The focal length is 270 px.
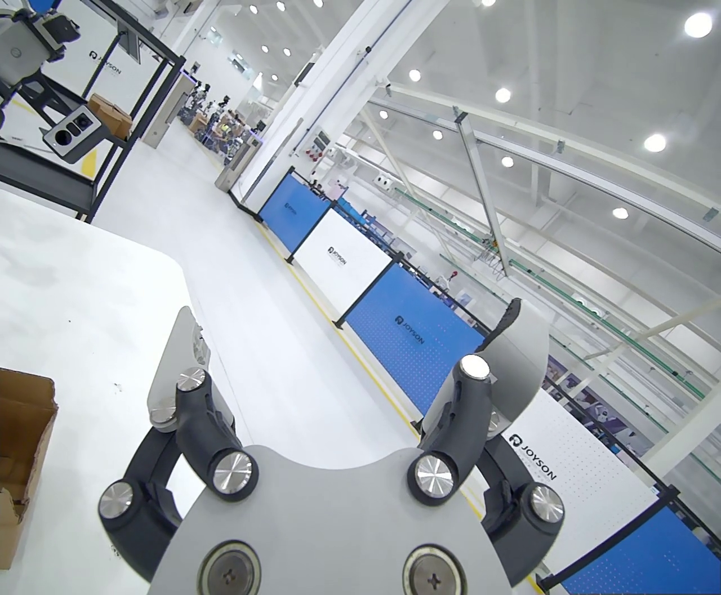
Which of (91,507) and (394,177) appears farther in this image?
(394,177)

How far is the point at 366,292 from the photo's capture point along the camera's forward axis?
2222 millimetres

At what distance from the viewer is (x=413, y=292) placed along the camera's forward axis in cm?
199.7

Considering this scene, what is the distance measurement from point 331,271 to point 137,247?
1.902 meters

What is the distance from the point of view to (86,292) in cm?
38.6

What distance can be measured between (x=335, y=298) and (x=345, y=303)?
10.7 centimetres

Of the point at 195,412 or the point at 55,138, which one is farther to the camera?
the point at 55,138

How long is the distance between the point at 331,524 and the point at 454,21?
436.0 centimetres

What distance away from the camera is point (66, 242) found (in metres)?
0.430

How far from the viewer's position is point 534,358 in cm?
7.7

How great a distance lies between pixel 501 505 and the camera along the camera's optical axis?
71 millimetres

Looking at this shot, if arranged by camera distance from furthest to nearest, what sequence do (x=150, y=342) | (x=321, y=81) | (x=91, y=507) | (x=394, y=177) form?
(x=394, y=177), (x=321, y=81), (x=150, y=342), (x=91, y=507)

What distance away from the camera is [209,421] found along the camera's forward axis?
0.075 m

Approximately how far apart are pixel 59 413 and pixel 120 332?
14.4 cm

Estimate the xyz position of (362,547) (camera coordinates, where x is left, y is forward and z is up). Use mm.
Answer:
(-3, 47, -47)

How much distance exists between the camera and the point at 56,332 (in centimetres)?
31.0

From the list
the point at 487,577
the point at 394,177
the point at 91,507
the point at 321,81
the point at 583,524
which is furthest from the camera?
the point at 394,177

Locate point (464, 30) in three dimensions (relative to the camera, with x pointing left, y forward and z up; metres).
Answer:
(-1.351, 2.868, 2.970)

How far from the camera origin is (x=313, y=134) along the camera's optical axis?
3.096 m

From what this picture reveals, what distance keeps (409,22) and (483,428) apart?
12.222ft

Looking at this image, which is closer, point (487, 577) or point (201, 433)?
point (487, 577)

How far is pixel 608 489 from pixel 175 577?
2.181 meters

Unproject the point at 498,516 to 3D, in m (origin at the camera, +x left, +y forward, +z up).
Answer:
(-0.041, 0.068, -0.061)
